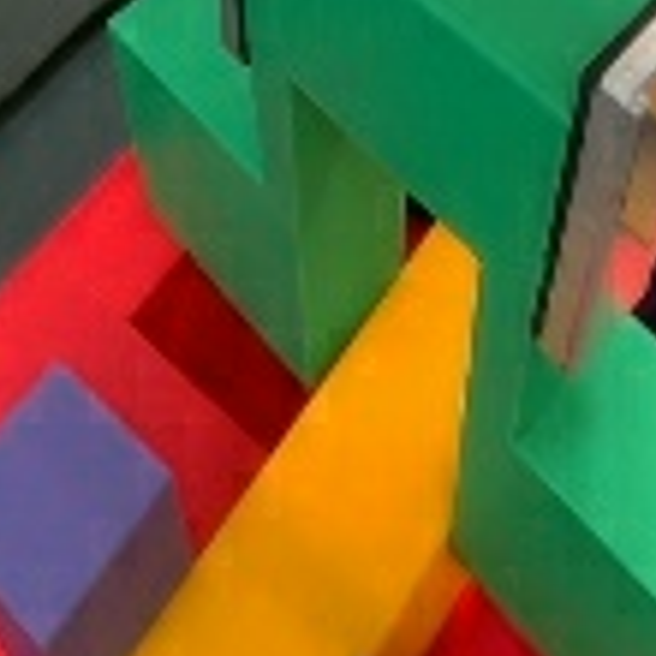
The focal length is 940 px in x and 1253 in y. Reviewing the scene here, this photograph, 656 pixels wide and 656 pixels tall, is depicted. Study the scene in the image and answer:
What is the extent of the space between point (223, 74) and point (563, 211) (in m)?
0.098

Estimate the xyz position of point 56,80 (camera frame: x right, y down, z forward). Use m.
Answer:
(-0.105, -0.072, 0.364)

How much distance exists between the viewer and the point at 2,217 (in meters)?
0.332

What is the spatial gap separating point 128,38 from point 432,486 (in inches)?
3.83

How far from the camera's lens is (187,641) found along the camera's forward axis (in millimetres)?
177

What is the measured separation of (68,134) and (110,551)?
21.9 cm

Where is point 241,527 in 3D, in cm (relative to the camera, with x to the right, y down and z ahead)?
(-1.7, 3.0, 18.7)

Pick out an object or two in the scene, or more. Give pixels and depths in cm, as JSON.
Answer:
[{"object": "yellow bar", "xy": [283, 629], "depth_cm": 17.7}]

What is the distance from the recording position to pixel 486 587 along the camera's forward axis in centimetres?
19.1

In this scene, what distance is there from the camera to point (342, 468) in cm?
19.2

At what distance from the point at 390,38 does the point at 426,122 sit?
1.0 centimetres

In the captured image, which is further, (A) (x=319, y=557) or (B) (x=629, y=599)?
(A) (x=319, y=557)

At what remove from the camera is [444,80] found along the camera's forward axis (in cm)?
12.5

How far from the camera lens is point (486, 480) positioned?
169 millimetres

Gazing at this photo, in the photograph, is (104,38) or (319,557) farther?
(104,38)

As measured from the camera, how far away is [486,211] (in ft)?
0.429

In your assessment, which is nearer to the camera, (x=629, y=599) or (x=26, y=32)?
(x=629, y=599)

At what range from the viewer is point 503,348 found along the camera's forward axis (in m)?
0.144
